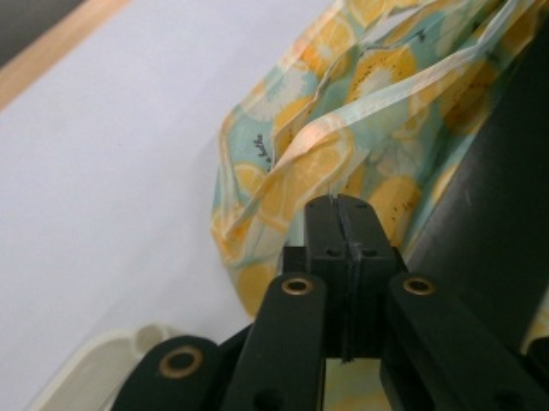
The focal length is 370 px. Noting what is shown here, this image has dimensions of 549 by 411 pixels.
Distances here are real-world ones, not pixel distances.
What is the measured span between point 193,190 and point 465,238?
0.160 m

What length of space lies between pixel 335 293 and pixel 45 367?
19.8 cm

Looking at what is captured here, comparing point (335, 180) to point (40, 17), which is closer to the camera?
point (335, 180)

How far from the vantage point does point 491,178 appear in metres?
0.147

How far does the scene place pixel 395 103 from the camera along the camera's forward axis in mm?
153

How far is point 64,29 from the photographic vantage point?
1.204 ft

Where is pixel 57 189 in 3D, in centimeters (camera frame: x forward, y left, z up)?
(26.0, 14.6, 1.1)

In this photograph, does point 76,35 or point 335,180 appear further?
point 76,35

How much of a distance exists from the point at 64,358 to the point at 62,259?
0.194ft

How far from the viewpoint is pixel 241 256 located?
0.523 feet

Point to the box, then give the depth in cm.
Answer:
(534, 163), 14.6 cm

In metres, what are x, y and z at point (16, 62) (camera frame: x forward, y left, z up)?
(0.363, 0.242, 0.135)

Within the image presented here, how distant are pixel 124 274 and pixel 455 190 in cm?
18.3

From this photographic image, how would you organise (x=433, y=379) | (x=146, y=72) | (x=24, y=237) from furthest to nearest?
(x=146, y=72)
(x=24, y=237)
(x=433, y=379)

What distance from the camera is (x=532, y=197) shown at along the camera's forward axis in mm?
141

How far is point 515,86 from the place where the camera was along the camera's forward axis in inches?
6.47

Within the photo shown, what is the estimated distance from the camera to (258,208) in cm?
15.6

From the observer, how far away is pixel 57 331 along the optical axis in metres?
0.214
